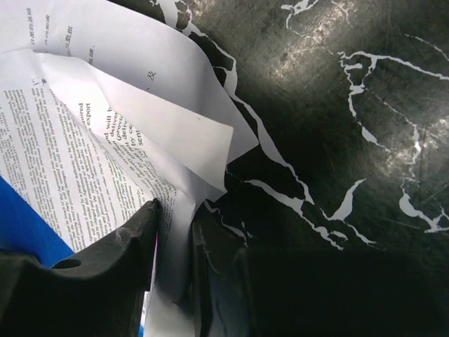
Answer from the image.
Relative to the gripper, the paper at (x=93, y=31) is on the left.
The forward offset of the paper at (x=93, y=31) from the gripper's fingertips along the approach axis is 78 mm.
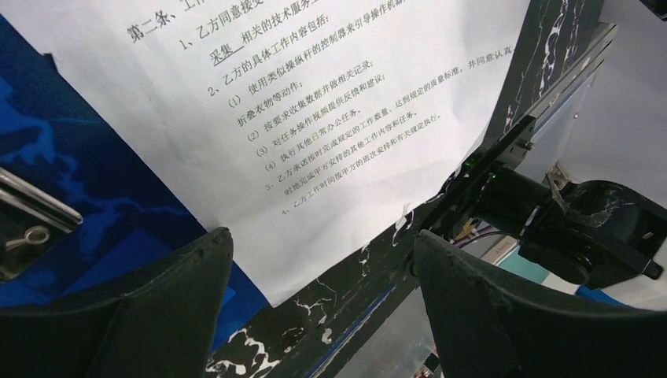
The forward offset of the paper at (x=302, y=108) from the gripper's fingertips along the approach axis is 43 mm.
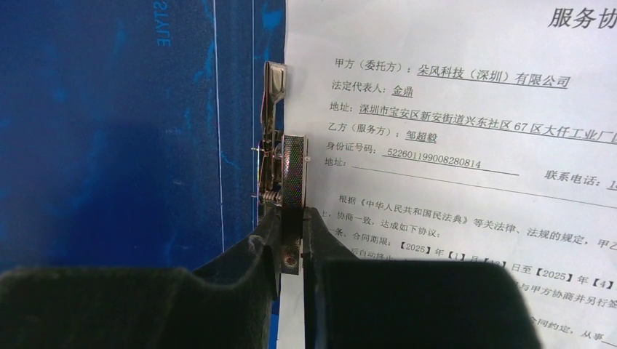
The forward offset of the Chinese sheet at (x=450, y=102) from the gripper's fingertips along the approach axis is 23 mm.
